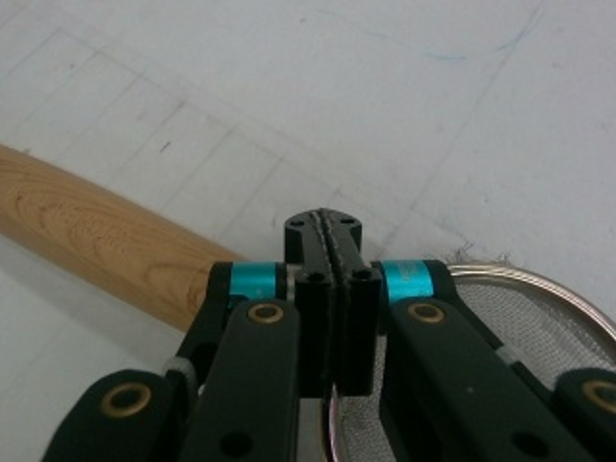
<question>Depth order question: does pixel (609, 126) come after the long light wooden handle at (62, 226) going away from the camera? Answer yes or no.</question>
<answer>Yes.</answer>
